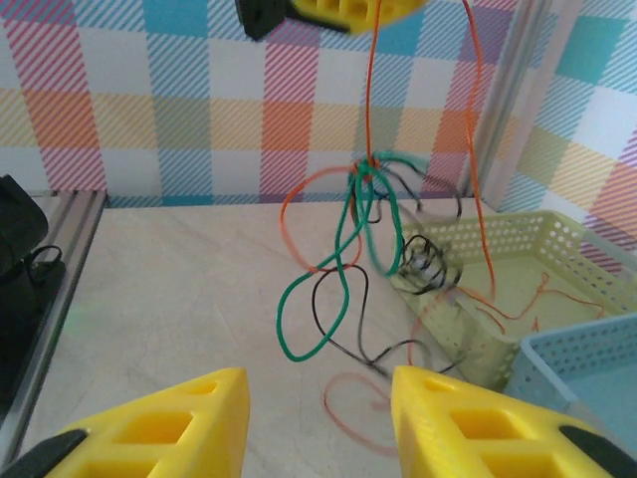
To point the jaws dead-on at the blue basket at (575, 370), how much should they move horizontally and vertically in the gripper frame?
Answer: 26.9 cm to the right, 22.6 cm down
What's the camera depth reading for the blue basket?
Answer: 40.2 cm
